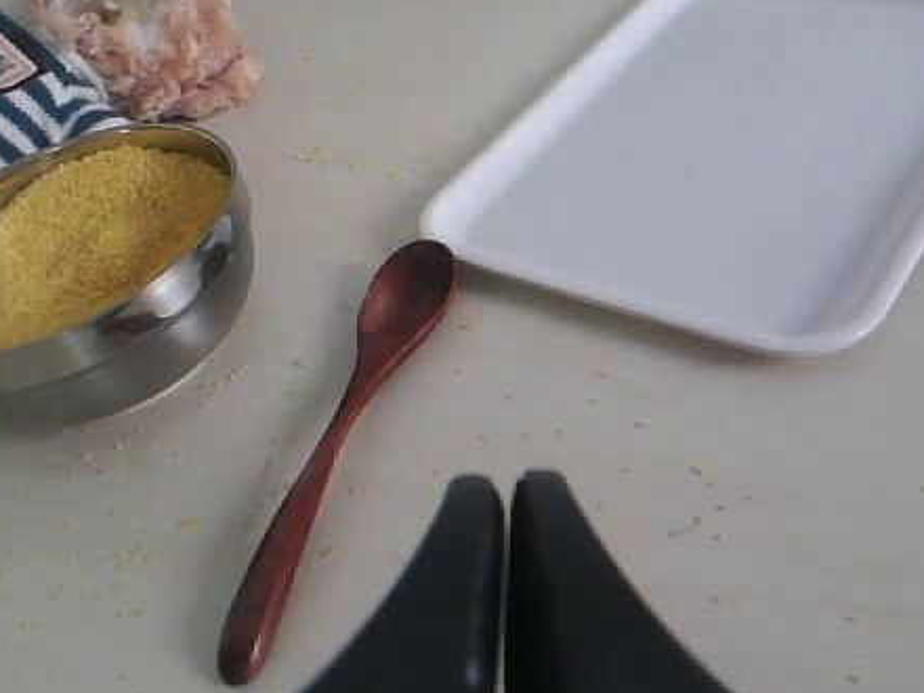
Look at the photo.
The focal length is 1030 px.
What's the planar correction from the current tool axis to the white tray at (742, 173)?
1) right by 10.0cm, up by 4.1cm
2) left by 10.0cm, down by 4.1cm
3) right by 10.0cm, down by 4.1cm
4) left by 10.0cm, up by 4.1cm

3)

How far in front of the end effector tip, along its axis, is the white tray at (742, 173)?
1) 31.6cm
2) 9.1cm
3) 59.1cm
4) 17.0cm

1)

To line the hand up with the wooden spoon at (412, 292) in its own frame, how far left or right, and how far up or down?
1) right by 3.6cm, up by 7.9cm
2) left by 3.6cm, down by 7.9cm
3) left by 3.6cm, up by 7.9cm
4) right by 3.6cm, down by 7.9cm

2)

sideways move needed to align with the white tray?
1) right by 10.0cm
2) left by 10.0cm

1)

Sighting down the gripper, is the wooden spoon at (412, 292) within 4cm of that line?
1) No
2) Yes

1)

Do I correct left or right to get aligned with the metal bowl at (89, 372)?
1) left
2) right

1)

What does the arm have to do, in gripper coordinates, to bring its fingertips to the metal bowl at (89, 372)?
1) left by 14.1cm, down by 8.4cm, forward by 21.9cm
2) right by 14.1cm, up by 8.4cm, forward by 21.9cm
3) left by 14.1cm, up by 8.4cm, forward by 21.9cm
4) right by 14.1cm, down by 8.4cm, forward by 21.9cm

1)

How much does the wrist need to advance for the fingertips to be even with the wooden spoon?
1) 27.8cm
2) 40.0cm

1)

